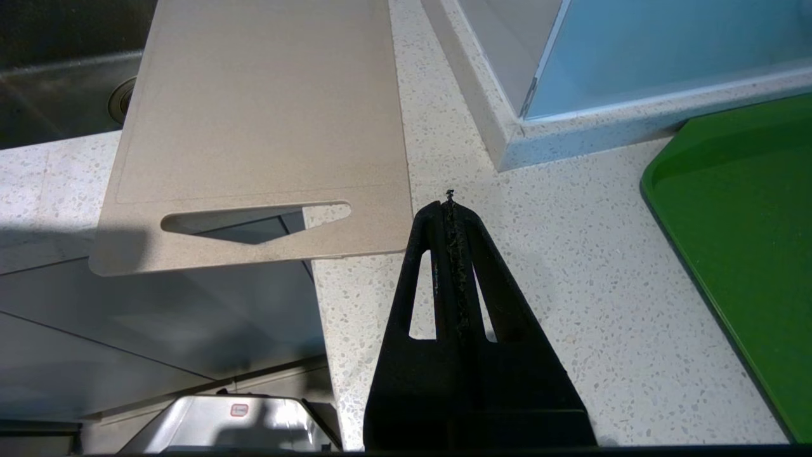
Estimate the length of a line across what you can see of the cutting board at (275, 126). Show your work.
True size ≈ 25.0 cm
Opposite edges: (121, 139), (400, 116)
Apparent size = √((400 − 121)² + (139 − 116)²) = 280 px
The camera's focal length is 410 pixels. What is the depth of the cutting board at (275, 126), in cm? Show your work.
Depth = focal length × true size / apparent size = 410 × 25.0 / 280 = 36.6 cm
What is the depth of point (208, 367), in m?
0.783
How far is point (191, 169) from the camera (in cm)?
34.8
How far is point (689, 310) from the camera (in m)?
0.315
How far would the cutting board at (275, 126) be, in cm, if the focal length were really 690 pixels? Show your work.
Depth = focal length × true size / apparent size = 690 × 25.0 / 280 = 61.6 cm
